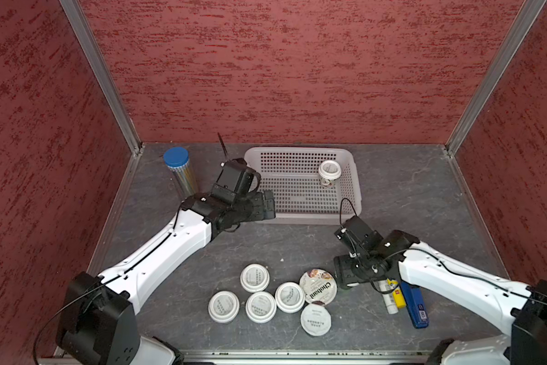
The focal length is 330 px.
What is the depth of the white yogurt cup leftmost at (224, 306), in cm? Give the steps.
Physical size ≈ 8.1 cm
Edge pixels: (209, 299), (238, 314)
Size in pixels = sqrt((238 - 209)^2 + (314 - 299)^2) = 33 px
Distance = focal length * physical size / size in pixels = 330 * 8.1 / 33 = 81.0 cm
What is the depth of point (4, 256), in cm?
67.8
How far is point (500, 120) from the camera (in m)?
1.02
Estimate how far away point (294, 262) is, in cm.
94.9
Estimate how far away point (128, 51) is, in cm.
98.2
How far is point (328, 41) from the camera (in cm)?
95.0
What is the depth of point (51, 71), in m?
0.82
